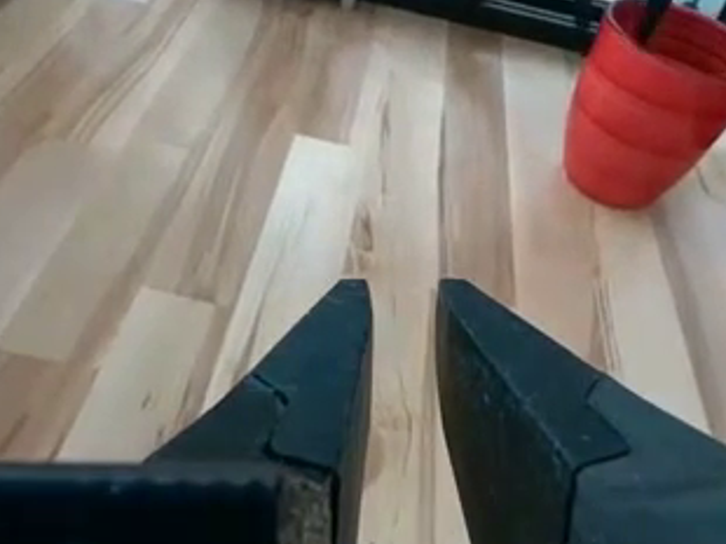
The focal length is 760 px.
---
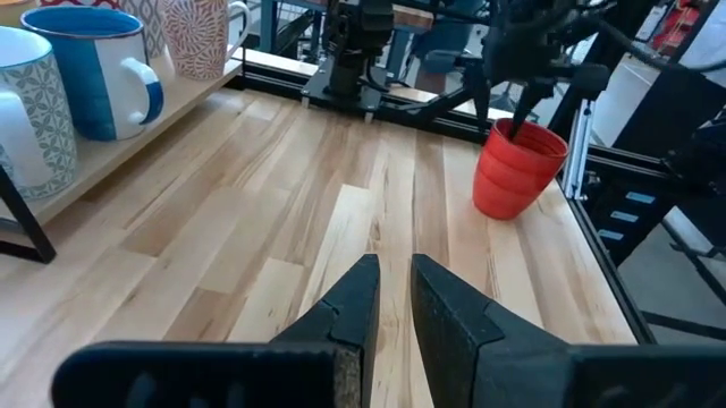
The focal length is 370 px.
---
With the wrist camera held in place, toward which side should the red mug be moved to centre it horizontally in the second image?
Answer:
left
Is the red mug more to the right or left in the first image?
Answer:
right
